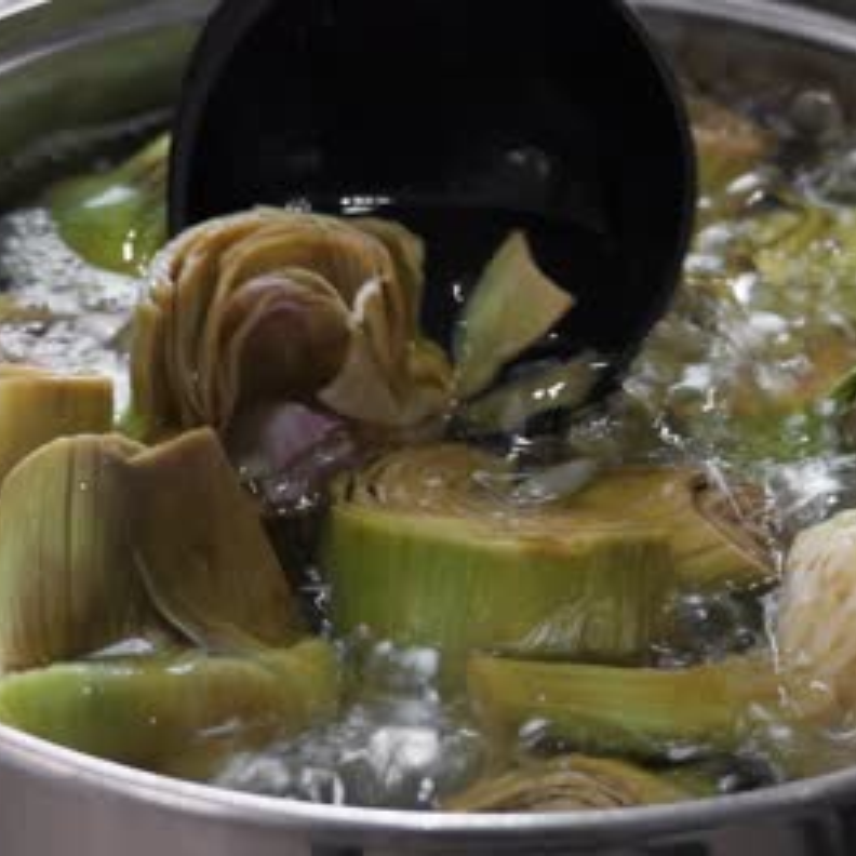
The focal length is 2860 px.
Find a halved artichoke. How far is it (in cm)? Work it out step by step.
Pixel: (497, 559)
Endpoints: (322, 543), (669, 578)
Size in the image = √((669 − 322)² + (578 − 543)²) = 349 px
Physical size ≈ 6.0 cm
Distance = focal length × physical size / size in the image = 2860 × 6.0 / 349 = 49.2 cm
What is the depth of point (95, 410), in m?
0.510
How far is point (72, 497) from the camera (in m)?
0.479
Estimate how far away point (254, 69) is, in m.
0.584
